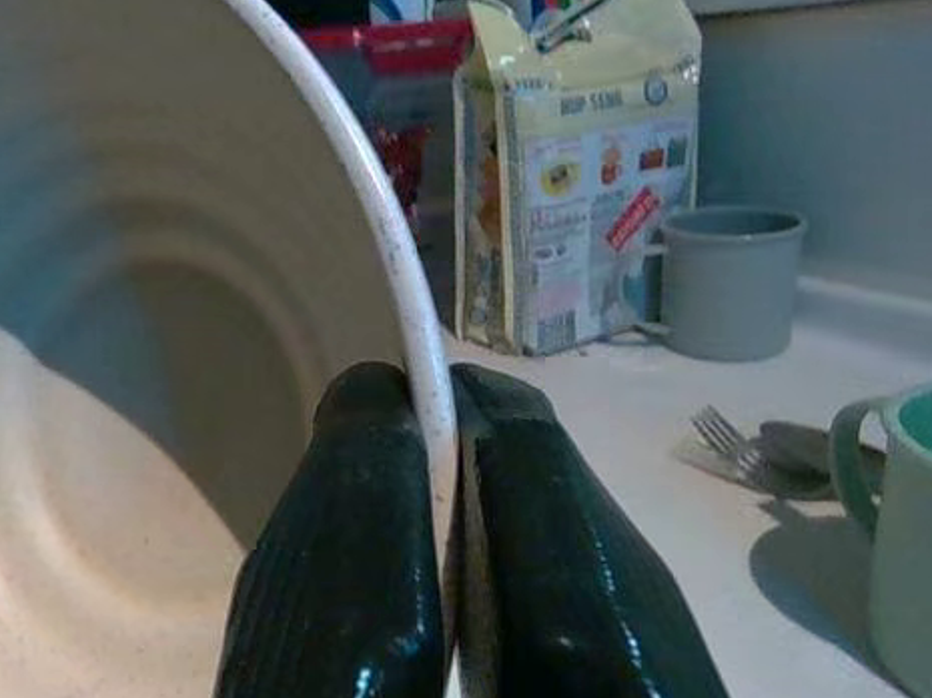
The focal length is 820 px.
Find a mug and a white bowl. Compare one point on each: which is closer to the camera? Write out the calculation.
Mug: pixel (928, 526), depth ≈ 23.3 cm
White bowl: pixel (61, 235), depth ≈ 15.8 cm
Compare the depths: 15.8 < 23.3
Closer: white bowl
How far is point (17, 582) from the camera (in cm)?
15.7
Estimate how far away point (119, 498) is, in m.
0.16
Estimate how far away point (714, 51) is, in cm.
55.5
